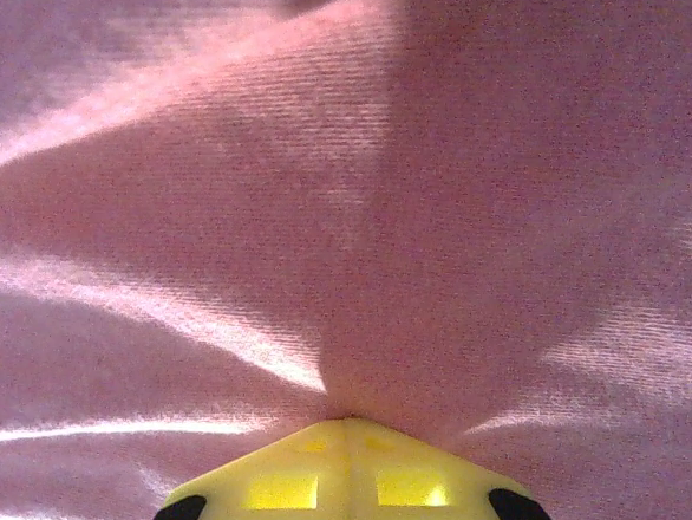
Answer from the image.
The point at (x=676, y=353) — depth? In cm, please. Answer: I'd say 7.0 cm.
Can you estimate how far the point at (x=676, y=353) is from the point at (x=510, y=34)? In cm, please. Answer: I'd say 5.4 cm.
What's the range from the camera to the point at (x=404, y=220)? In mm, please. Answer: About 69 mm.
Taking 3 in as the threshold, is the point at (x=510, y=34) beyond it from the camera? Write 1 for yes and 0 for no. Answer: 0
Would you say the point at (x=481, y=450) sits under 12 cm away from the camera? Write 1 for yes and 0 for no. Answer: 1
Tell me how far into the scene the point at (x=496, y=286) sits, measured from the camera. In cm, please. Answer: Depth: 7.1 cm.
